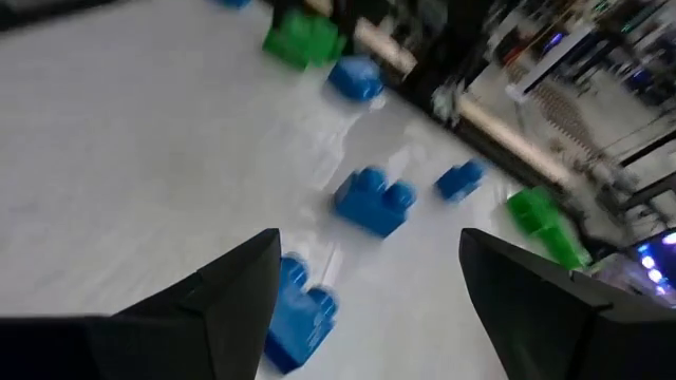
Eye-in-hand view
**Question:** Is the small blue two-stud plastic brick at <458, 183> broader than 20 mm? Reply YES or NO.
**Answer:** YES

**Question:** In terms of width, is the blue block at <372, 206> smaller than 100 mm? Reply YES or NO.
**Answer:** YES

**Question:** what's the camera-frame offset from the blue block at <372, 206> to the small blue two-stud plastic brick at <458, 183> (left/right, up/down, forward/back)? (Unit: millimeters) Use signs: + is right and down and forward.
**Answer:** +122, -23, +113

